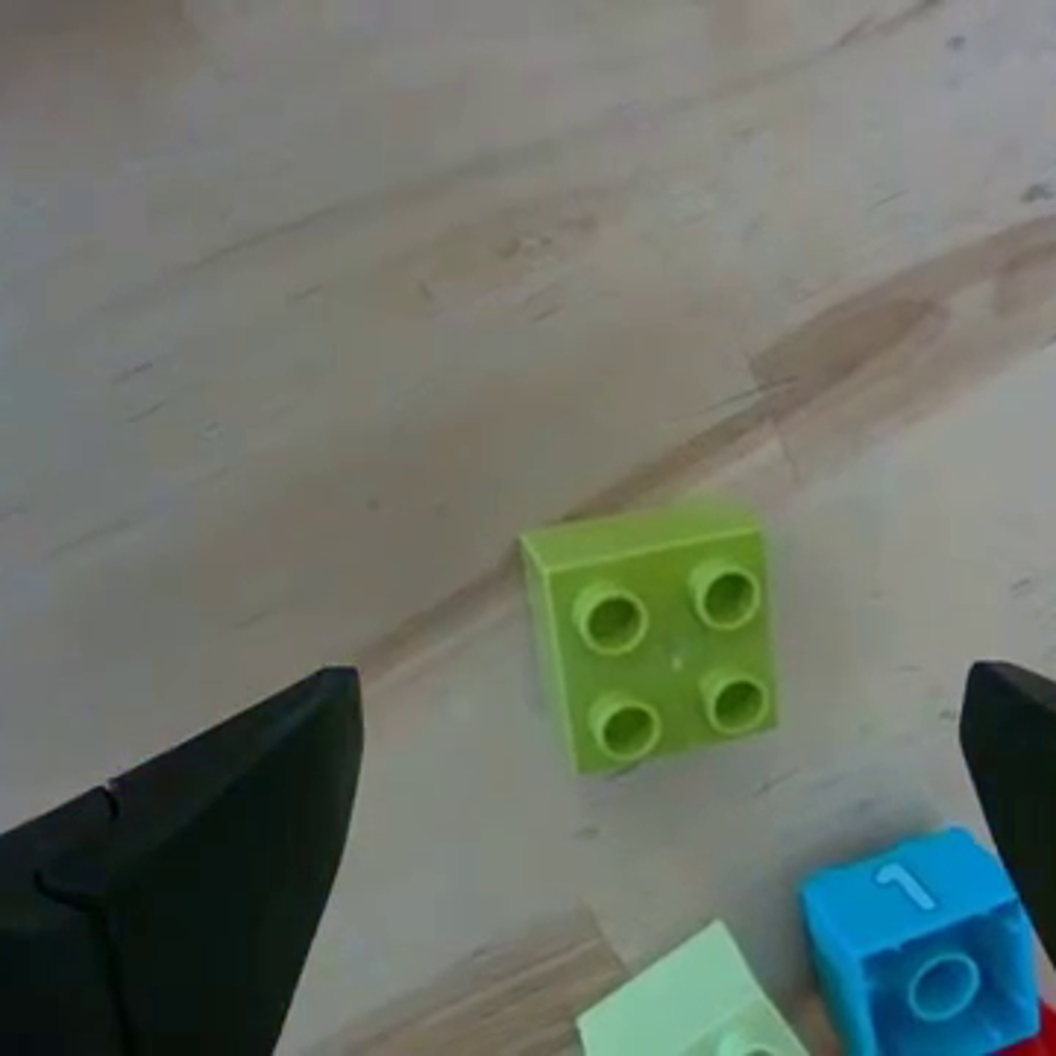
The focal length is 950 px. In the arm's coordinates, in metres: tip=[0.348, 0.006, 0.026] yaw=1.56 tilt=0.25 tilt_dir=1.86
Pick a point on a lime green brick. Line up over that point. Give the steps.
Lime green brick: pixel (649, 635)
Going straight down, the gripper lands at: (626, 641)
Offset right in the image ≈ 0.003 m
Offset up in the image ≈ 0.000 m
Image right, in the arm's axes = (cos(yaw), sin(yaw)) = (cos(1.56), sin(1.56)) = (0.011, 1.000)
Image up, in the arm's axes = (-sin(yaw), cos(yaw)) = (-1.000, 0.011)
Move = offset right * image right + offset up * image up = 0.003 * (0.011, 1.000) + 0.000 * (-1.000, 0.011) = (0.000, 0.003) m
New position = tip + move = (0.348, 0.006) + (0.000, 0.003) = (0.348, 0.009) m
Distance to move = sqrt(0.000^2 + 0.003^2) = 0.003 m
Lined up already (within 0.02 m)? 0.003 < 0.02, so yes
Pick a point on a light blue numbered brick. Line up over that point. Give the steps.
Light blue numbered brick: pixel (928, 937)
Going straight down, the gripper lands at: (626, 641)
Offset right in the image ≈ 0.053 m
Offset up in the image ≈ -0.058 m
Image right, in the arm's axes = (cos(yaw), sin(yaw)) = (cos(1.56), sin(1.56)) = (0.011, 1.000)
Image up, in the arm's axes = (-sin(yaw), cos(yaw)) = (-1.000, 0.011)
Move = offset right * image right + offset up * image up = 0.053 * (0.011, 1.000) + (-0.058) * (-1.000, 0.011) = (0.059, 0.052) m
New position = tip + move = (0.348, 0.006) + (0.059, 0.052) = (0.407, 0.058) m
Distance to move = sqrt(0.059^2 + 0.052^2) = 0.079 m
Lined up already (within 0.02 m)? 0.079 >= 0.02, so no
